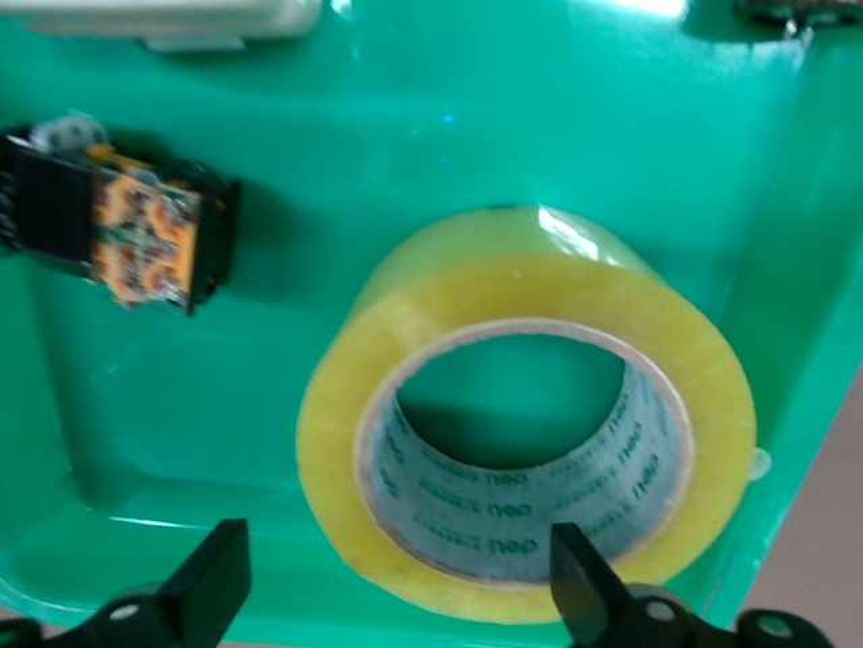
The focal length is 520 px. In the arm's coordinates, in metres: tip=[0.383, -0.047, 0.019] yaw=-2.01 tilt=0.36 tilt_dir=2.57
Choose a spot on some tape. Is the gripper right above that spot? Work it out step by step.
Tape: at (526, 438)
Spot straight below the gripper: (402, 527)
Gap right in the picture ≈ 0.041 m
Gap up in the picture ≈ 0.014 m
Picture right, in the arm's axes = (cos(yaw), sin(yaw)) = (cos(-2.01), sin(-2.01)) = (-0.425, -0.905)
Picture up, in the arm's axes = (-sin(yaw), cos(yaw)) = (0.905, -0.425)
Move = gap right * picture right + gap up * picture up = 0.041 * (-0.425, -0.905) + 0.014 * (0.905, -0.425) = (-0.005, -0.043) m
Target = tip + move = (0.383, -0.047) + (-0.005, -0.043) = (0.378, -0.090) m
Length of the move = sqrt((-0.005)^2 + (-0.043)^2) = 0.043 m
Lined up (within 0.02 m)? 0.043 >= 0.02, so no
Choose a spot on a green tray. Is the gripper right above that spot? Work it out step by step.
Green tray: at (339, 177)
Spot straight below the gripper: (402, 527)
Gap right in the picture ≈ -0.016 m
Gap up in the picture ≈ 0.102 m
Picture right, in the arm's axes = (cos(yaw), sin(yaw)) = (cos(-2.01), sin(-2.01)) = (-0.425, -0.905)
Picture up, in the arm's axes = (-sin(yaw), cos(yaw)) = (0.905, -0.425)
Move = gap right * picture right + gap up * picture up = -0.016 * (-0.425, -0.905) + 0.102 * (0.905, -0.425) = (0.099, -0.029) m
Target = tip + move = (0.383, -0.047) + (0.099, -0.029) = (0.482, -0.076) m
Length of the move = sqrt(0.099^2 + (-0.029)^2) = 0.103 m
Lined up (within 0.02 m)? 0.103 >= 0.02, so no
